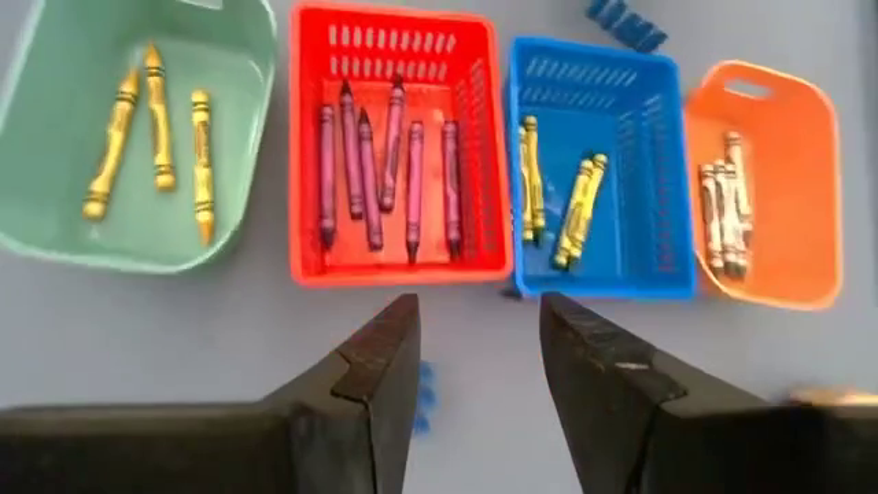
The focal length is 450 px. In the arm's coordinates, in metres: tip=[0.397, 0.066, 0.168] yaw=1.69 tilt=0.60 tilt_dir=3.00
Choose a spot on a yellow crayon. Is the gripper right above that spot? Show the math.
Yellow crayon: at (126, 96)
Where the gripper would land: (406, 337)
Error right in the image ≈ -0.166 m
Error up in the image ≈ 0.132 m
Image right, in the arm's axes = (cos(yaw), sin(yaw)) = (cos(1.69), sin(1.69)) = (-0.119, 0.993)
Image up, in the arm's axes = (-sin(yaw), cos(yaw)) = (-0.993, -0.119)
Move = error right · image right + error up · image up = -0.166 · (-0.119, 0.993) + 0.132 · (-0.993, -0.119) = (-0.111, -0.181) m
Target = tip + move = (0.397, 0.066) + (-0.111, -0.181) = (0.286, -0.115) m
Length of the move = √((-0.111)² + (-0.181)²) = 0.212 m
Lined up (within 0.02 m)? 0.212 ≥ 0.02, so no
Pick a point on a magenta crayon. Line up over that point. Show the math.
Magenta crayon: at (349, 118)
Where the gripper would land: (406, 337)
Error right in the image ≈ -0.041 m
Error up in the image ≈ 0.133 m
Image right, in the arm's axes = (cos(yaw), sin(yaw)) = (cos(1.69), sin(1.69)) = (-0.119, 0.993)
Image up, in the arm's axes = (-sin(yaw), cos(yaw)) = (-0.993, -0.119)
Move = error right · image right + error up · image up = -0.041 · (-0.119, 0.993) + 0.133 · (-0.993, -0.119) = (-0.127, -0.057) m
Target = tip + move = (0.397, 0.066) + (-0.127, -0.057) = (0.270, 0.009) m
Length of the move = √((-0.127)² + (-0.057)²) = 0.139 m
Already lined up (within 0.02 m)? 0.139 ≥ 0.02, so no
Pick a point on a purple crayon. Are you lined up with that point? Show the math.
Purple crayon: at (398, 93)
Where the gripper would land: (406, 337)
Error right in the image ≈ -0.011 m
Error up in the image ≈ 0.153 m
Image right, in the arm's axes = (cos(yaw), sin(yaw)) = (cos(1.69), sin(1.69)) = (-0.119, 0.993)
Image up, in the arm's axes = (-sin(yaw), cos(yaw)) = (-0.993, -0.119)
Move = error right · image right + error up · image up = -0.011 · (-0.119, 0.993) + 0.153 · (-0.993, -0.119) = (-0.151, -0.029) m
Target = tip + move = (0.397, 0.066) + (-0.151, -0.029) = (0.246, 0.037) m
Length of the move = √((-0.151)² + (-0.029)²) = 0.154 m
Lined up (within 0.02 m)? 0.154 ≥ 0.02, so no
